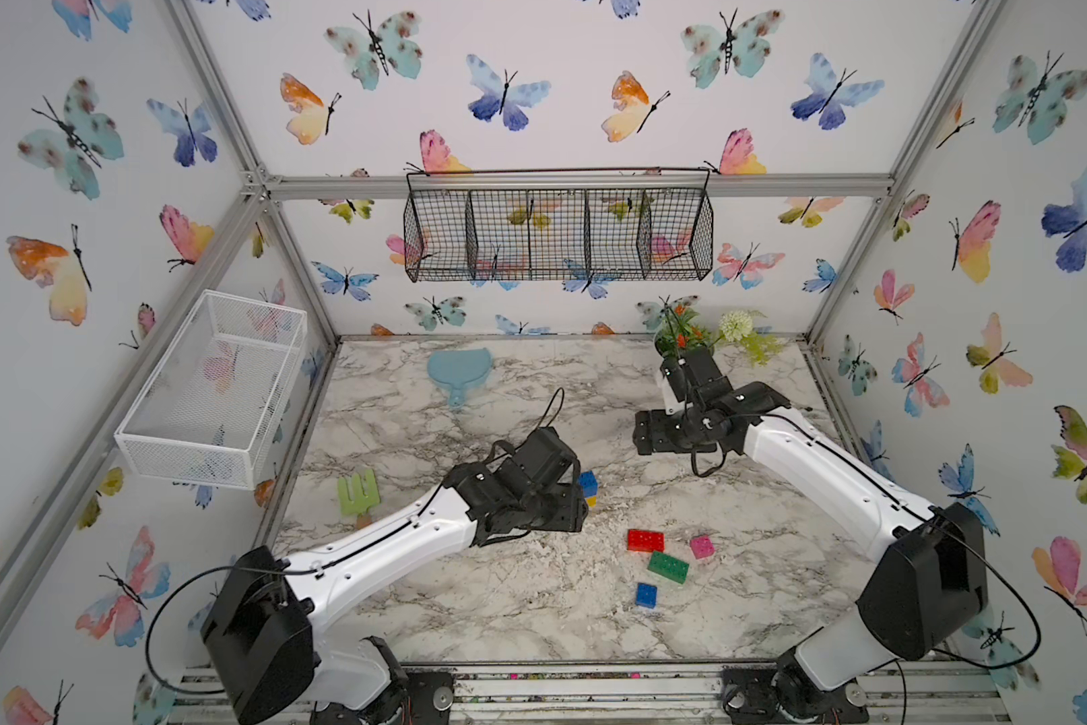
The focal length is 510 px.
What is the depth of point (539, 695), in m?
0.765
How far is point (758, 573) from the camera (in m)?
0.878
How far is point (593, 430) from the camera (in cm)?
104.1
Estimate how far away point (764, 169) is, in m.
0.957
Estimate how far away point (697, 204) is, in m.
0.957
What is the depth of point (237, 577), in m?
0.432
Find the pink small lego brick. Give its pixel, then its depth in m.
(702, 546), 0.886 m
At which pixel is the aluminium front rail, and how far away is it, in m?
(961, 701), 0.758 m
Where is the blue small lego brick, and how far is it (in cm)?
(646, 595), 83.7 cm
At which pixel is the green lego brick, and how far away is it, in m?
(673, 569), 0.864 m
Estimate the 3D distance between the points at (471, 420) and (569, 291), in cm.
37.1
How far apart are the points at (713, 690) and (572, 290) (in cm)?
81.5
